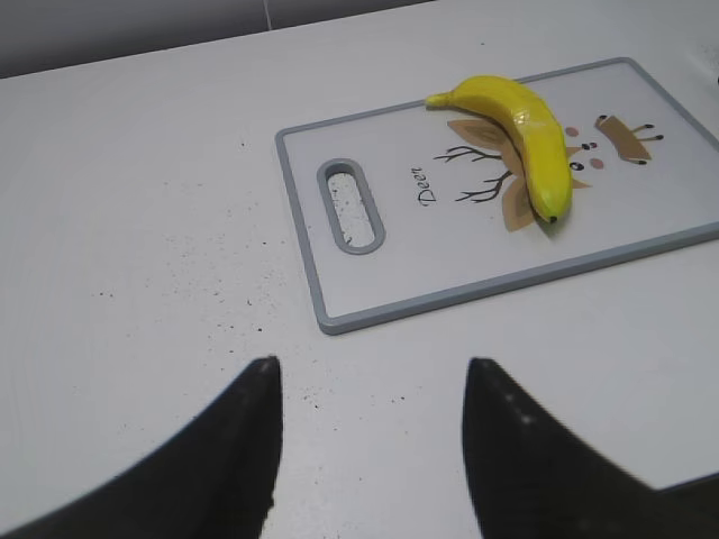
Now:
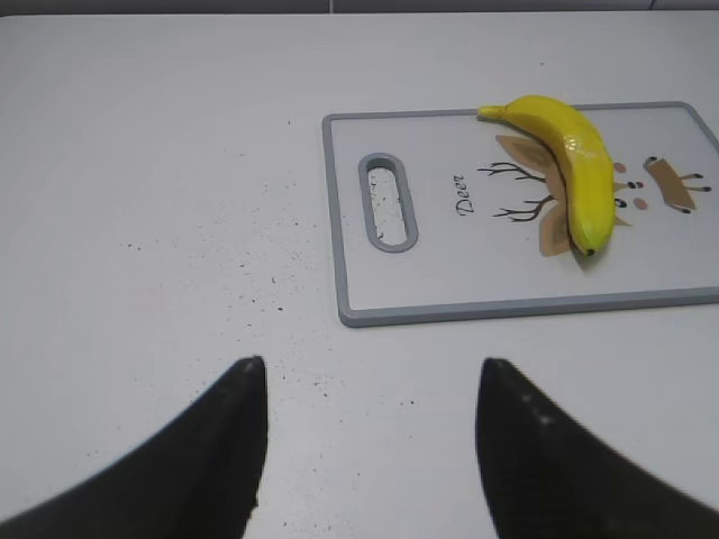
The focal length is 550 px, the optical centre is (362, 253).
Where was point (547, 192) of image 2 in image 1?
[505, 168]
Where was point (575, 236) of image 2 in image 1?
[537, 206]
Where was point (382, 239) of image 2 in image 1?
[350, 243]
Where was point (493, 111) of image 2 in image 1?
[440, 99]
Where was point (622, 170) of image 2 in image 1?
[575, 133]
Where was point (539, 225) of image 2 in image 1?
[501, 201]
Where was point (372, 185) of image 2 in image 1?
[333, 192]
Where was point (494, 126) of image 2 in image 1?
[444, 113]
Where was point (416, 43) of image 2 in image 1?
[356, 45]
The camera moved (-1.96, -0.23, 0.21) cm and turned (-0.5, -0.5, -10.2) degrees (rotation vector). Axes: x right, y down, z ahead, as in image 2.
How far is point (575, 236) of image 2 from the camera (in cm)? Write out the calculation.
In image 1: (537, 206)
Lens distortion: small
With the camera's turn undone = (537, 206) rotated by (0.5, 0.5, 10.2) degrees = (548, 233)
Shift in x = 548 - 575 = -27 px
Pixels from centre = 548 - 362 = 186 px
Depth = (focal length * move right - pixels from centre * move ahead) / shift = (550 * (-1.96) - 186 * 0.21) / (-27) = (-1078 - 39.06) / (-27) = -1117.06 / (-27) = 41.4 cm
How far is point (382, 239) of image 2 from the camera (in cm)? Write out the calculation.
In image 1: (350, 243)
Lens distortion: small
With the camera's turn undone = (350, 243) rotated by (0.5, 0.5, 10.2) degrees = (357, 237)
Shift in x = 357 - 382 = -25 px
Pixels from centre = 357 - 362 = -5 px
Depth = (focal length * move right - pixels from centre * move ahead) / shift = (550 * (-1.96) - (-5) * 0.21) / (-25) = (-1078 - (-1.05)) / (-25) = -1076.95 / (-25) = 43.1 cm
